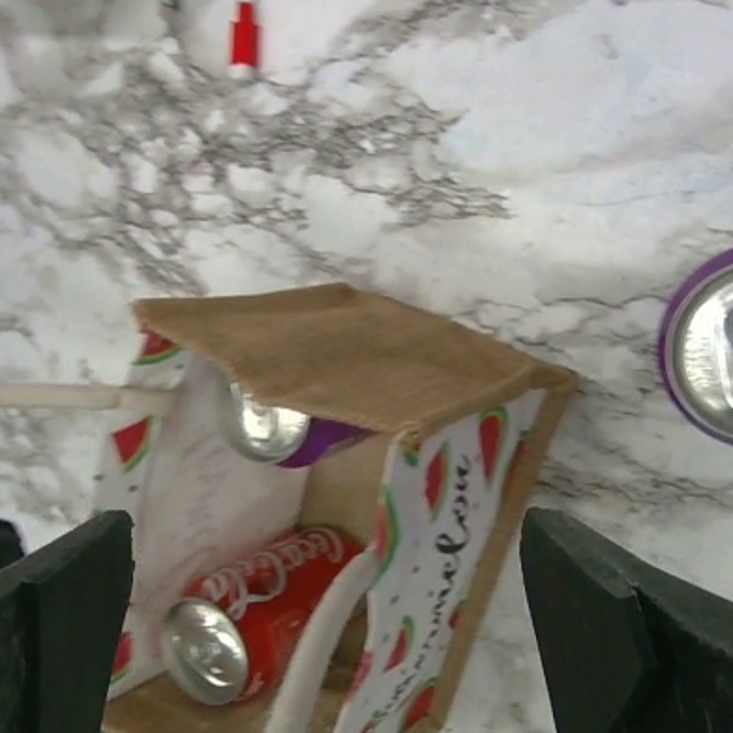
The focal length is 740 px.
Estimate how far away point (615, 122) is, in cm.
32.8
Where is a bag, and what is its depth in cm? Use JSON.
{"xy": [460, 411], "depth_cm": 27.4}
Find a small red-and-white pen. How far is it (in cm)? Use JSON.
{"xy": [242, 45], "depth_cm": 41.9}
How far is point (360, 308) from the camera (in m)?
0.372
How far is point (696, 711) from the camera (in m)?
0.077
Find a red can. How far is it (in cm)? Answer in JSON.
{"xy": [231, 636], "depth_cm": 34.3}
